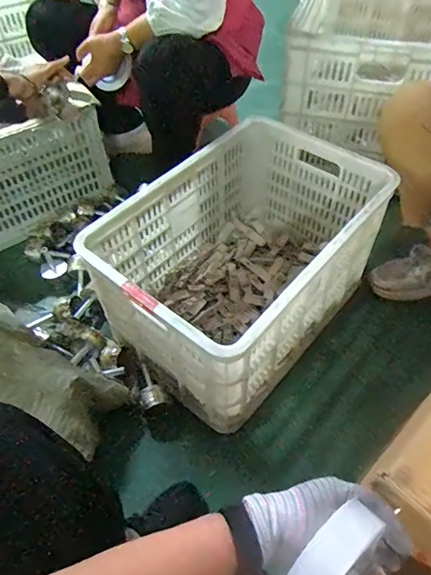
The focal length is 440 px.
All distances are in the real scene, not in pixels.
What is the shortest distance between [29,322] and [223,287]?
464 millimetres

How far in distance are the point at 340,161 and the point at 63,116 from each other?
65.8 cm

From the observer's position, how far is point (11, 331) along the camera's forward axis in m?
0.863

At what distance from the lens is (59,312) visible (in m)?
1.008

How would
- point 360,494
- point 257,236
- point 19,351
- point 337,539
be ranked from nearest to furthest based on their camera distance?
1. point 337,539
2. point 360,494
3. point 19,351
4. point 257,236

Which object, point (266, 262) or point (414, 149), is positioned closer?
point (414, 149)

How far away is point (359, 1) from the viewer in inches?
59.33

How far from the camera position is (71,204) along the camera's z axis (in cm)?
127.7

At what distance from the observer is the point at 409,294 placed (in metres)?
1.016

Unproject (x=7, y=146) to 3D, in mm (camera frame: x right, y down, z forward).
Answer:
(-510, -344, 1080)

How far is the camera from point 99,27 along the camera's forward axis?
1062 millimetres

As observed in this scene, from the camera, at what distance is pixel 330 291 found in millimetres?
874

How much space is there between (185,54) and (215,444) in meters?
0.868

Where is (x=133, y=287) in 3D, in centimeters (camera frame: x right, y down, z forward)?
(-12.8, 0.1, 68.4)

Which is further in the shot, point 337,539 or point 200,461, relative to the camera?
point 200,461

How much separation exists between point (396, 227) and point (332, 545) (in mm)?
789

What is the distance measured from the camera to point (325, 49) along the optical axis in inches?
39.98

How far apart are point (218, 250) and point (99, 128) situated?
0.463 meters

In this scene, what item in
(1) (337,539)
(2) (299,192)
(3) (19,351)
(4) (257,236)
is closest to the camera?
(1) (337,539)

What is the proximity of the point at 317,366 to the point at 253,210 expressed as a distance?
0.447 meters

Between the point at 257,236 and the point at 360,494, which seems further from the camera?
the point at 257,236

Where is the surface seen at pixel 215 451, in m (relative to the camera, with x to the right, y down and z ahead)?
(0.001, 0.315, 0.849)

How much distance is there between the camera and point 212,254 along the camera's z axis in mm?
1042
